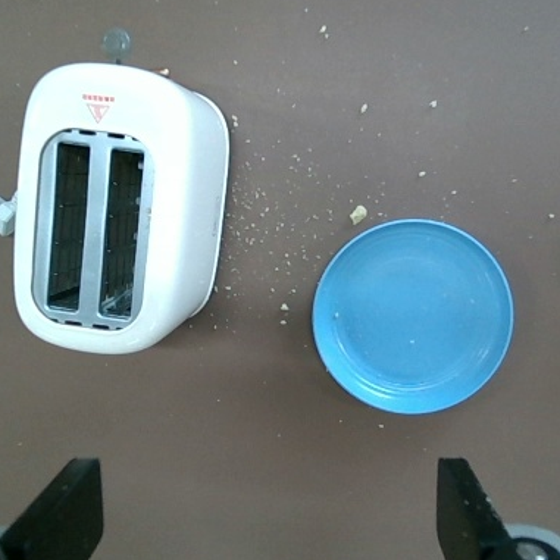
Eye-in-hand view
Input: How much approach distance remains between the fingertips and the blue plate at pixel (412,310)? I need it in millimeters. Leave out the unit.
Output: 418
Input: Sideways move to line up with the blue plate at pixel (412,310), please. I need it in millimeters. Leave out the unit. Count left as positive.
Output: -116
